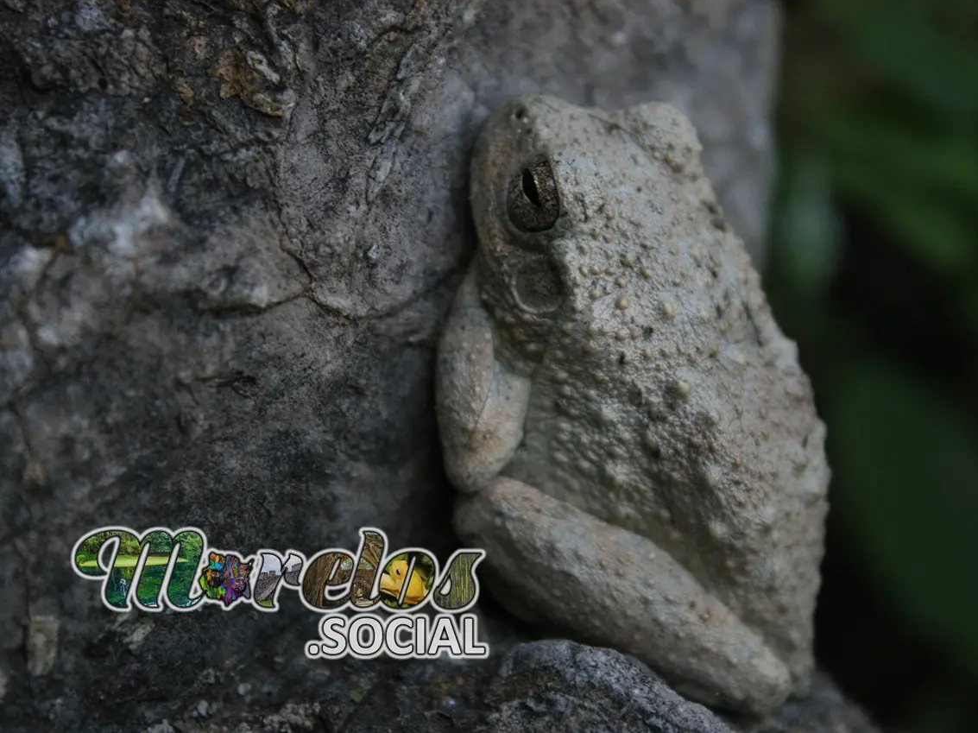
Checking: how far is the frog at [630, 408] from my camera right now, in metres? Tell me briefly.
The distance from the camera to the frog at [630, 408] is 0.111 m.
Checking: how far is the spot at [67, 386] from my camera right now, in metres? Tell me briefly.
The distance from the camera to the spot at [67, 386] is 0.102 m.
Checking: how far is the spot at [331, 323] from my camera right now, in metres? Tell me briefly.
The distance from the camera to the spot at [331, 323] is 0.111 m.
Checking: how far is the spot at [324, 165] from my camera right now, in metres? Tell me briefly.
The distance from the camera to the spot at [324, 165] is 0.109 m.
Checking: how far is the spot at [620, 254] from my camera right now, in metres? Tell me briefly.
The distance from the camera to the spot at [620, 254] is 0.111 m.
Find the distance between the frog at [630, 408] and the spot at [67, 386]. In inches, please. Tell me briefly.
The 3D distance between the frog at [630, 408] and the spot at [67, 386] comes to 1.4 in.
